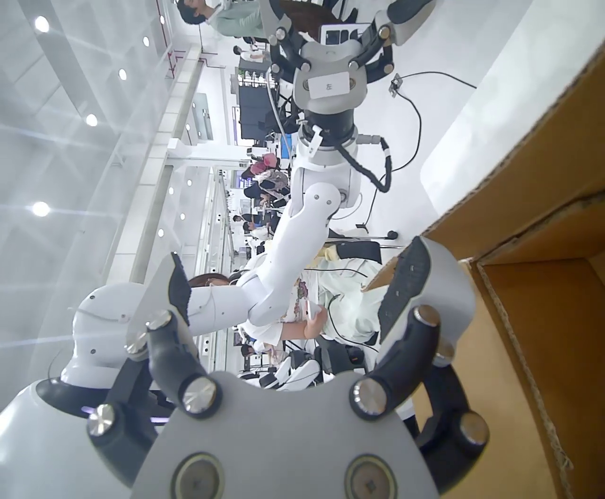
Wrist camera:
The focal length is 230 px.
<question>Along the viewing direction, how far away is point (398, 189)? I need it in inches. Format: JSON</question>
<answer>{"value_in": 59.2}</answer>
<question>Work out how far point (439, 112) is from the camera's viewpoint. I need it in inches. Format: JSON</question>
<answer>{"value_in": 45.2}</answer>
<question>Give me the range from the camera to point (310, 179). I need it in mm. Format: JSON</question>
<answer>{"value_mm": 315}</answer>
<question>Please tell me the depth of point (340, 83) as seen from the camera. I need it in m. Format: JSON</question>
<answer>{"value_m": 0.209}</answer>
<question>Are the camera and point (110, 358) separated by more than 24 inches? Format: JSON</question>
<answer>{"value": false}</answer>
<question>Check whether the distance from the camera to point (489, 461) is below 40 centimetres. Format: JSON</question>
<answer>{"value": true}</answer>
